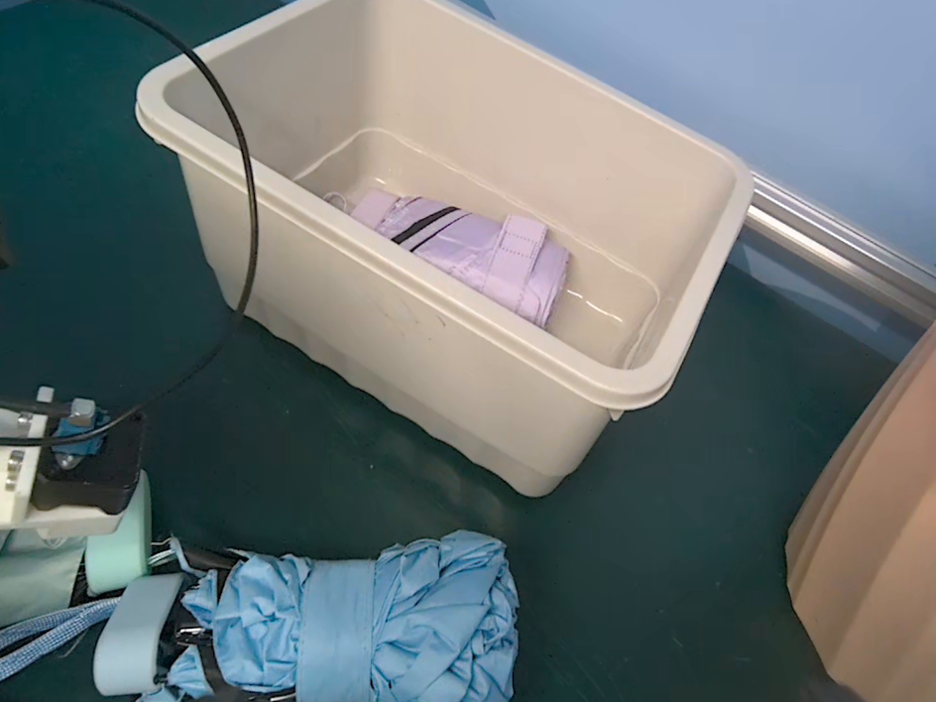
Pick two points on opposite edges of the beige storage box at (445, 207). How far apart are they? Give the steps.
Real size: about 23.0 cm
Edges: (349, 383), (534, 48)
Size in the image = sqrt((534 - 349)^2 + (383 - 48)^2) = 383 px
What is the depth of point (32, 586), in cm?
30.5
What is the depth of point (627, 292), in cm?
48.4
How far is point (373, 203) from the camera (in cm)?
48.1
